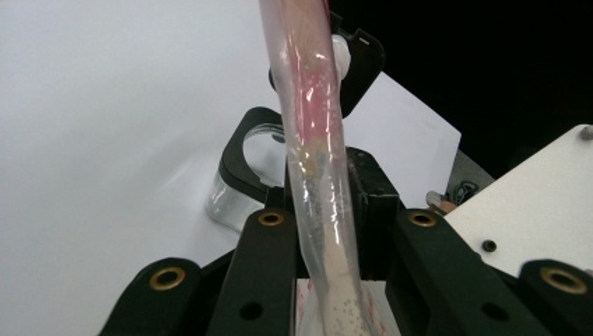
camera to the spot at pixel (235, 203) distance pls
Report lengths in cm. Roughly is fine.
Answer:
24 cm
How far into the scene is the spot at pixel (410, 249), counting from the camera in cm? Roughly is fine.
Answer:
7 cm
How far is it from the spot at pixel (490, 200) over to the spot at pixel (383, 95) in cm? Roughly is fine.
Answer:
38 cm
Pick the nearer of the spot at pixel (490, 200) and the spot at pixel (118, 287).
Answer:
The spot at pixel (490, 200)
